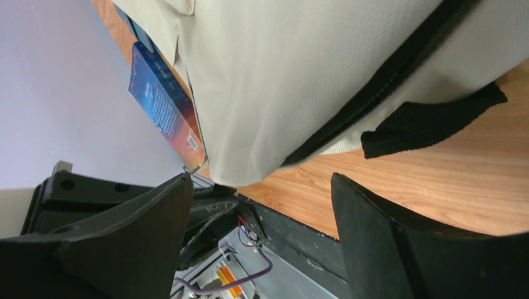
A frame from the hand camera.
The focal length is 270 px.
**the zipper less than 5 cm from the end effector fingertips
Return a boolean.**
false

